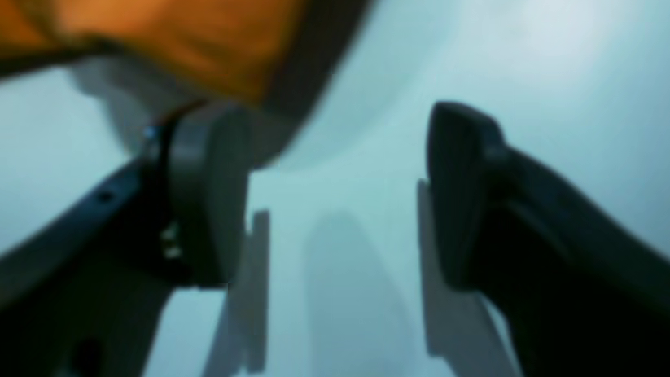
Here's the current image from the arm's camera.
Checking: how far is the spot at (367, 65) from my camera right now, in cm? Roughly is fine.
15
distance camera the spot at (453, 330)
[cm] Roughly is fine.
14
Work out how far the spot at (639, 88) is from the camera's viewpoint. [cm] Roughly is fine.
13
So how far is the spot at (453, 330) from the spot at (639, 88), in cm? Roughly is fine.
9
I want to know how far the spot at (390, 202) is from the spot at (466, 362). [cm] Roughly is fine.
5
